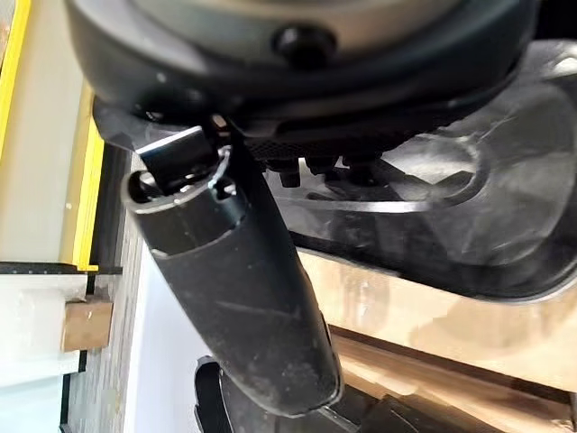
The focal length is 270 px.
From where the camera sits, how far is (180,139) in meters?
0.057

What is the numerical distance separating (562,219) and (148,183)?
0.153 m

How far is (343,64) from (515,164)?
0.119 metres

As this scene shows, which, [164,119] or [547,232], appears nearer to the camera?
[164,119]

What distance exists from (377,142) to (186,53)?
47 mm

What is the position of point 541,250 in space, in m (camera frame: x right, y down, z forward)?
(0.107, 0.011, 0.114)

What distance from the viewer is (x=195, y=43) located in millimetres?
44

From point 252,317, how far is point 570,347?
142 mm

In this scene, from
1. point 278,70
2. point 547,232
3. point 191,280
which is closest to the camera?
point 278,70

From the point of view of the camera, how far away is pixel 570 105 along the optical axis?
0.113m

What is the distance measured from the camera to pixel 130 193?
0.063 metres

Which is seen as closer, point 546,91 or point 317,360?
point 317,360

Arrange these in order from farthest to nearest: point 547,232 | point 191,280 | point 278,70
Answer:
point 547,232 → point 191,280 → point 278,70

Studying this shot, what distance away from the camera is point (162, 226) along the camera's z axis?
0.200 feet

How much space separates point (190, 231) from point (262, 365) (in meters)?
0.047

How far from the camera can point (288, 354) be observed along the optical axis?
0.263ft

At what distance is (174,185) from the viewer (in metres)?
0.063

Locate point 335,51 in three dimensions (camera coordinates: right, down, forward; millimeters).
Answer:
(8, -29, 46)

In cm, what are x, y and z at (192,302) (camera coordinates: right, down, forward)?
(-2.5, 2.0, 7.1)

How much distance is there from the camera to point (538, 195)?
0.381 ft

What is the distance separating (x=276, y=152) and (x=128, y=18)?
0.039 meters

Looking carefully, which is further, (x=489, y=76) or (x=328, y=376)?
(x=328, y=376)

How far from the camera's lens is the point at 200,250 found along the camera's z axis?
6.4 cm
